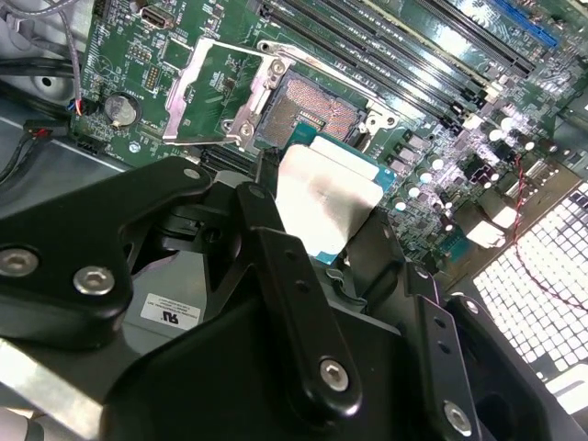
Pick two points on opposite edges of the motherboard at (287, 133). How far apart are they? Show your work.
Real size ≈ 32.9 cm
Edges: (76, 133), (552, 133)
Size in the image = 552 − 76 = 476 px
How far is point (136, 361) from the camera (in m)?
0.06
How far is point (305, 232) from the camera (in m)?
0.16
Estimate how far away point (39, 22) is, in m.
0.23
